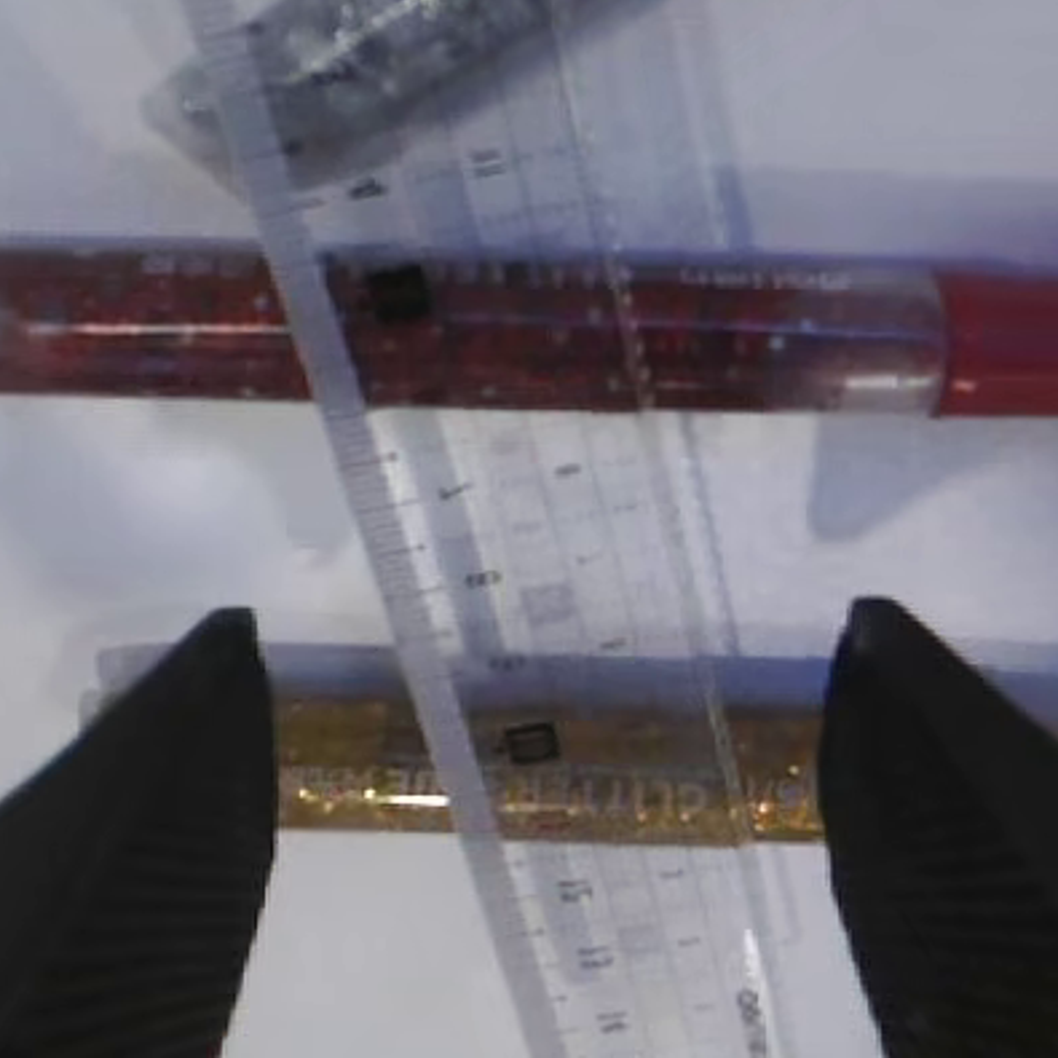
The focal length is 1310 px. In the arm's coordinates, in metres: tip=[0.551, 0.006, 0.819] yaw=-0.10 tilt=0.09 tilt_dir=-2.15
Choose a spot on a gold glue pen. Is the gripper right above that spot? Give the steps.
Gold glue pen: at (762, 780)
Going straight down, the gripper lands at: (545, 524)
Offset right in the picture ~ 0.024 m
Offset up in the picture ~ -0.028 m
Picture right, in the arm's axes = (cos(yaw), sin(yaw)) = (cos(-0.10), sin(-0.10)) = (0.995, -0.100)
Picture up, in the arm's axes = (-sin(yaw), cos(yaw)) = (0.100, 0.995)
Move = offset right * picture right + offset up * picture up = 0.024 * (0.995, -0.100) + (-0.028) * (0.100, 0.995) = (0.021, -0.030) m
Goal = tip + move = (0.551, 0.006) + (0.021, -0.030) = (0.572, -0.024) m
Length of the move = sqrt(0.021**2 + (-0.030)**2) = 0.037 m
Lined up (within 0.02 m)? 0.037 >= 0.02, so no
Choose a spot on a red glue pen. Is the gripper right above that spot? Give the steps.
Red glue pen: at (574, 330)
Going straight down, the gripper lands at: (545, 524)
Offset right in the picture ~ 0.003 m
Offset up in the picture ~ 0.024 m
Picture right, in the arm's axes = (cos(yaw), sin(yaw)) = (cos(-0.10), sin(-0.10)) = (0.995, -0.100)
Picture up, in the arm's axes = (-sin(yaw), cos(yaw)) = (0.100, 0.995)
Move = offset right * picture right + offset up * picture up = 0.003 * (0.995, -0.100) + 0.024 * (0.100, 0.995) = (0.005, 0.024) m
Goal = tip + move = (0.551, 0.006) + (0.005, 0.024) = (0.556, 0.030) m
Length of the move = sqrt(0.005**2 + 0.024**2) = 0.025 m
Lined up (within 0.02 m)? 0.025 >= 0.02, so no
